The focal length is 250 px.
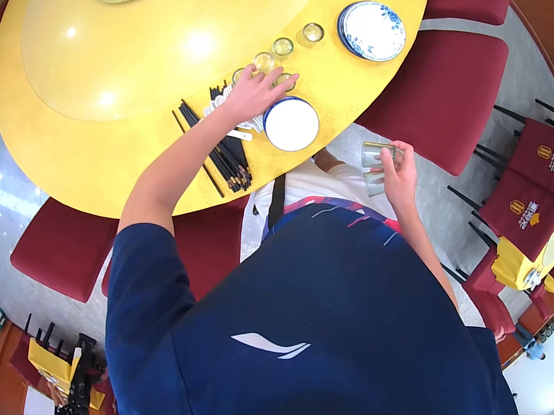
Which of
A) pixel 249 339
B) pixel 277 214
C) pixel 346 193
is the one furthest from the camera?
pixel 346 193

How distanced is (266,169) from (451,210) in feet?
5.894

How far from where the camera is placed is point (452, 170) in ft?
1.591

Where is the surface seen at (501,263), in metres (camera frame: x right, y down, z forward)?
(1.782, 0.430, 1.348)

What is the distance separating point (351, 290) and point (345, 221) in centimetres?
15.9

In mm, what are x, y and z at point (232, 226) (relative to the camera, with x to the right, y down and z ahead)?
(-164, 68, 913)

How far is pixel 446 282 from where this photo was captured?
35.9 centimetres

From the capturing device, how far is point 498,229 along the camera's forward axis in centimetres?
113.2

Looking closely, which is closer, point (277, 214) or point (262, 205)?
point (277, 214)

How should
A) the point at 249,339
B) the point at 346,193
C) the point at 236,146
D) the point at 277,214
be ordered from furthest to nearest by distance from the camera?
the point at 236,146, the point at 346,193, the point at 277,214, the point at 249,339

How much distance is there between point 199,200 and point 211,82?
1.027ft

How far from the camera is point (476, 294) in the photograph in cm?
156.2

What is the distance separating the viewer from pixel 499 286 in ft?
5.727

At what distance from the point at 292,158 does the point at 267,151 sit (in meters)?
0.067

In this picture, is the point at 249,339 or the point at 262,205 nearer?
the point at 249,339

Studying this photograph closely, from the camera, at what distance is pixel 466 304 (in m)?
2.642

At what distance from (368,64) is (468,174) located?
163.8 cm

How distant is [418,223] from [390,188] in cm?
8.6

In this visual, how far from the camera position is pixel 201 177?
63.0 centimetres

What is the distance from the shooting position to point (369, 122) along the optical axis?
0.739 meters

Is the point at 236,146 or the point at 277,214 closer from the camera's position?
the point at 277,214

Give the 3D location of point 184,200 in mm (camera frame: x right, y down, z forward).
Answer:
(-257, -21, 660)

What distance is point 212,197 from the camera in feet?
2.186
